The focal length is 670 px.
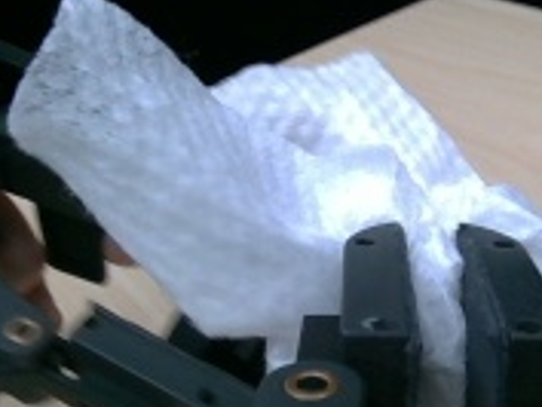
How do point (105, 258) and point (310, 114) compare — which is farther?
point (105, 258)

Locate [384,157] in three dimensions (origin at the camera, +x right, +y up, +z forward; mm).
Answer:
(20, 8, 114)

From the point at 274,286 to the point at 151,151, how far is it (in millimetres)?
26

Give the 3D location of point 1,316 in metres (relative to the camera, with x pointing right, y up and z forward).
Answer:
(-0.048, -0.020, 0.125)

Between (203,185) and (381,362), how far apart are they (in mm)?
37

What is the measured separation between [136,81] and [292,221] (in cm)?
3.0

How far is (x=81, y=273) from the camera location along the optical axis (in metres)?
0.191

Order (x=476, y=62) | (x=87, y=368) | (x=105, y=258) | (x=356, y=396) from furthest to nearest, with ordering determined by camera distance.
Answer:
1. (x=476, y=62)
2. (x=105, y=258)
3. (x=87, y=368)
4. (x=356, y=396)

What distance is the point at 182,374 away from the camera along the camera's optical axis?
4.77 inches

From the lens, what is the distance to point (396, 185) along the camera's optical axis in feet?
0.359

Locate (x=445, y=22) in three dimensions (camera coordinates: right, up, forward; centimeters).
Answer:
(14.5, 15.0, 54.2)

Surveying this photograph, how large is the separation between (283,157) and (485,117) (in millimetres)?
332

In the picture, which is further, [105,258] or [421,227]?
[105,258]

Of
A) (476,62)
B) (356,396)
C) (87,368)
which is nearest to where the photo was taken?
(356,396)

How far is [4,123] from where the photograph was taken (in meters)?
0.161

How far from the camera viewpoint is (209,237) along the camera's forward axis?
0.097 meters

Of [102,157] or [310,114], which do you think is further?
[310,114]

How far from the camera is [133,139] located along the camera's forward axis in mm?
92

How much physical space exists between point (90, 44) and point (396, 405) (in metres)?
0.062

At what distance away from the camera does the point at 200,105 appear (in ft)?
0.330

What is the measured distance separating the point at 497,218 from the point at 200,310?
0.168ft

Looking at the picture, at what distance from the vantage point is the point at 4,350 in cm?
12.1

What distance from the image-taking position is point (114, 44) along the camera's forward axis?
0.313 feet
